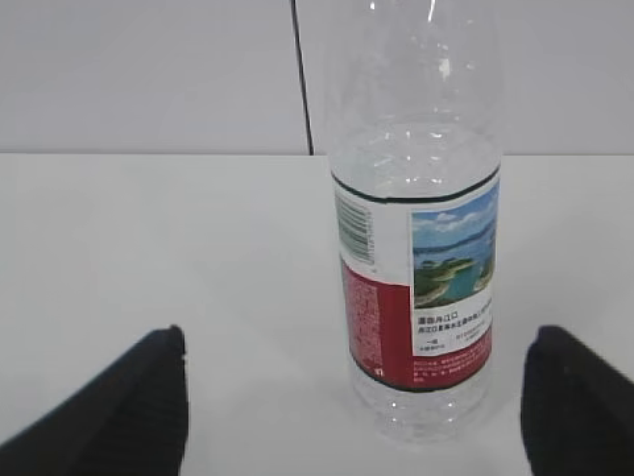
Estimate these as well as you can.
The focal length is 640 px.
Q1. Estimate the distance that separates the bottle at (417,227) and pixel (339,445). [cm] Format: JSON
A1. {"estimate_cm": 12.0}

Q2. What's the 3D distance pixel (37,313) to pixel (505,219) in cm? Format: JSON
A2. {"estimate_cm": 29.2}

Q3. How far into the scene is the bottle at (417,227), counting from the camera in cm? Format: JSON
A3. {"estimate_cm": 21.7}

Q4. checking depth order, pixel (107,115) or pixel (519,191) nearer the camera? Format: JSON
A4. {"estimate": "pixel (519,191)"}

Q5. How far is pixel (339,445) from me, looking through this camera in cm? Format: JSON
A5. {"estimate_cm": 28.8}

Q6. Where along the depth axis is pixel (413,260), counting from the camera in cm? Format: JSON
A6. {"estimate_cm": 22.5}

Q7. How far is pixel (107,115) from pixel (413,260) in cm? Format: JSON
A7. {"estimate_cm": 39.1}

